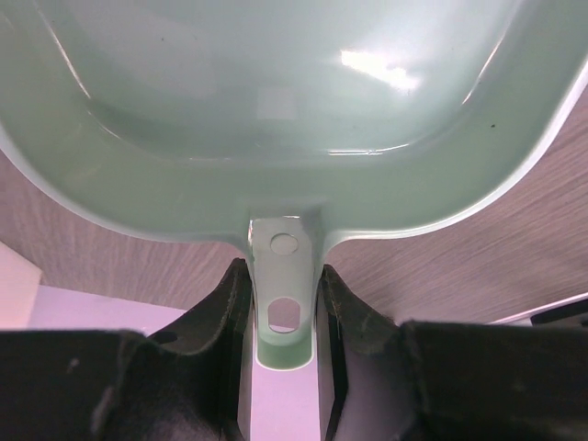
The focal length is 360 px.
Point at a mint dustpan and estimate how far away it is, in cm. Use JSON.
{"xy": [282, 130], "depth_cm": 12.1}
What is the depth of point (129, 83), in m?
0.110
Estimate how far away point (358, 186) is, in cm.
12.0
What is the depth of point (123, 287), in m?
0.279
